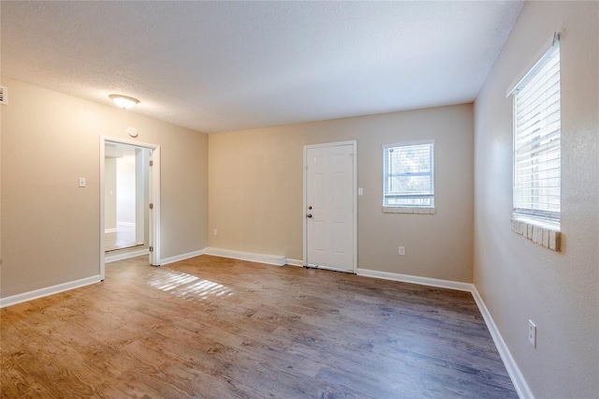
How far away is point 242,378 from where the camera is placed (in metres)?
1.81

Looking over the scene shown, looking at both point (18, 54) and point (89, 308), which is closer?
point (18, 54)

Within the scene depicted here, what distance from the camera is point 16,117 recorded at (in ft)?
9.79

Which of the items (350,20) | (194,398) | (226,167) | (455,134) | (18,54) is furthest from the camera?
(226,167)

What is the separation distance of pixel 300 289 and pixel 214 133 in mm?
3768

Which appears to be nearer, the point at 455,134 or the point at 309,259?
the point at 455,134

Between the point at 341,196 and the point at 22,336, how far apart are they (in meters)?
3.93

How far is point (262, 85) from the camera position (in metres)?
3.09

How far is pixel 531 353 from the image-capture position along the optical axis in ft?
5.11

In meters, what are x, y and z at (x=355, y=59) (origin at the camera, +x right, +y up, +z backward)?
(0.53, 1.32, -2.47)

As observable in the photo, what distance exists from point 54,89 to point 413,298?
510 centimetres

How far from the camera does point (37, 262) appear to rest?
3.18 m

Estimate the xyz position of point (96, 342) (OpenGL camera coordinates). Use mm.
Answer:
(-1730, -1218, -2236)

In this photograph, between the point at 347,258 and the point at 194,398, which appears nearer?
the point at 194,398

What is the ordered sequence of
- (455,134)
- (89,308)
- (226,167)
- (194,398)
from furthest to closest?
(226,167), (455,134), (89,308), (194,398)

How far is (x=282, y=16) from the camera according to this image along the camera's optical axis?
189 centimetres

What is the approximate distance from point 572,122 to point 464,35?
52.8 inches

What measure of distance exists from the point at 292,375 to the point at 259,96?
3.07 m

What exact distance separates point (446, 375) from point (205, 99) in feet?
12.6

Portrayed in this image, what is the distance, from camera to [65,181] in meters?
3.42

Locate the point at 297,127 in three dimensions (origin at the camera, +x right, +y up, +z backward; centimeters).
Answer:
(-4, 129, -471)

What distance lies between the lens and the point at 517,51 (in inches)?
74.4

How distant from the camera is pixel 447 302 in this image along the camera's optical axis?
310cm
